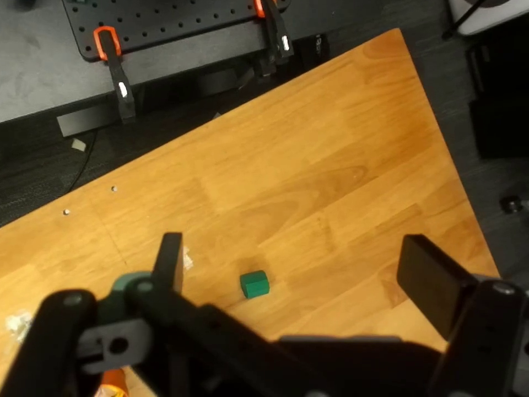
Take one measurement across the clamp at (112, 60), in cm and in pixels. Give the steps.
Physical size ≈ 12.0 cm
Endpoints: (101, 26), (132, 119)
Size in the image = √((132 - 101)² + (119 - 26)²) = 98 px
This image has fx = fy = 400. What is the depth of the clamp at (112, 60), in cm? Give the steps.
Depth = focal length · physical size / size in the image = 400 · 12.0 / 98 = 49.0 cm
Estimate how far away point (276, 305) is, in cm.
69.2
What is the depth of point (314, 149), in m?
0.684
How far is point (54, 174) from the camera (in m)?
1.261
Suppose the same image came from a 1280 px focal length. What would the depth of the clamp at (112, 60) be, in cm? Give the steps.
Depth = focal length · physical size / size in the image = 1280 · 12.0 / 98 = 156.7 cm
